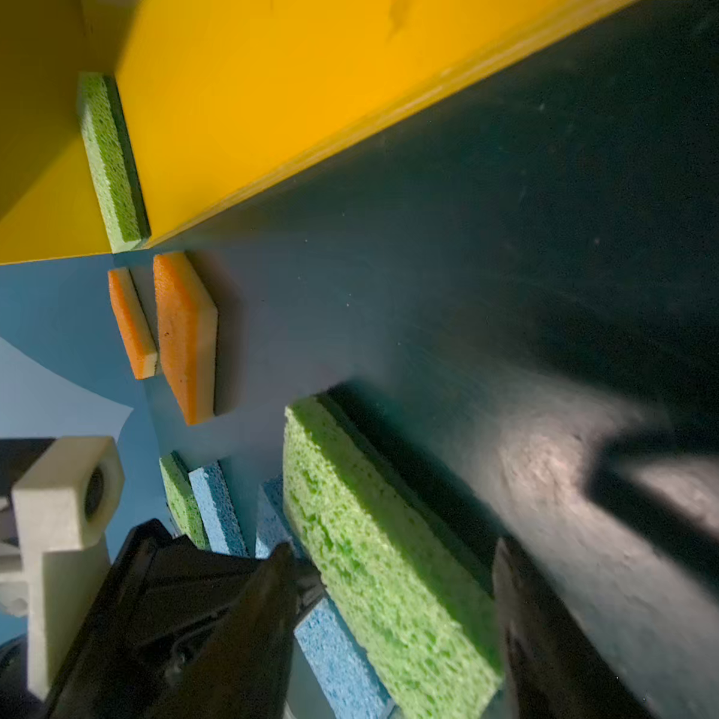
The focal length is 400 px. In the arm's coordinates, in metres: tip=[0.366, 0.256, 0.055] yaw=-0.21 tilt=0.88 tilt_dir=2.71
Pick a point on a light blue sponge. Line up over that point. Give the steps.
Light blue sponge: pixel (210, 490)
Going straight down, the gripper lands at: (490, 483)
Error right in the image: about -0.270 m
Error up in the image: about -0.152 m
Image right, in the arm's axes = (cos(yaw), sin(yaw)) = (cos(-0.21), sin(-0.21)) = (0.978, -0.208)
Image up, in the arm's axes = (-sin(yaw), cos(yaw)) = (0.208, 0.978)
Move = error right * image right + error up * image up = -0.270 * (0.978, -0.208) + (-0.152) * (0.208, 0.978) = (-0.296, -0.092) m
Goal = tip + move = (0.366, 0.256) + (-0.296, -0.092) = (0.070, 0.164) m
Distance to move = sqrt((-0.296)^2 + (-0.092)^2) = 0.310 m
Lined up already (within 0.02 m)? 0.310 >= 0.02, so no
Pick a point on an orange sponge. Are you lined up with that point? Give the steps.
Orange sponge: pixel (186, 310)
Going straight down, the gripper lands at: (490, 483)
Error right in the image: about -0.227 m
Error up in the image: about 0.011 m
Image right, in the arm's axes = (cos(yaw), sin(yaw)) = (cos(-0.21), sin(-0.21)) = (0.978, -0.208)
Image up, in the arm's axes = (-sin(yaw), cos(yaw)) = (0.208, 0.978)
Move = error right * image right + error up * image up = -0.227 * (0.978, -0.208) + 0.011 * (0.208, 0.978) = (-0.220, 0.058) m
Goal = tip + move = (0.366, 0.256) + (-0.220, 0.058) = (0.146, 0.314) m
Distance to move = sqrt((-0.220)^2 + 0.058^2) = 0.228 m
Lined up (within 0.02 m)? 0.228 >= 0.02, so no
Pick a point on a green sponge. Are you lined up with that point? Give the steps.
Green sponge: pixel (98, 100)
Going straight down, the gripper lands at: (490, 483)
Error right in the image: about -0.330 m
Error up in the image: about 0.141 m
Image right, in the arm's axes = (cos(yaw), sin(yaw)) = (cos(-0.21), sin(-0.21)) = (0.978, -0.208)
Image up, in the arm's axes = (-sin(yaw), cos(yaw)) = (0.208, 0.978)
Move = error right * image right + error up * image up = -0.330 * (0.978, -0.208) + 0.141 * (0.208, 0.978) = (-0.293, 0.207) m
Goal = tip + move = (0.366, 0.256) + (-0.293, 0.207) = (0.073, 0.463) m
Distance to move = sqrt((-0.293)^2 + 0.207^2) = 0.359 m
Lined up (within 0.02 m)? 0.359 >= 0.02, so no
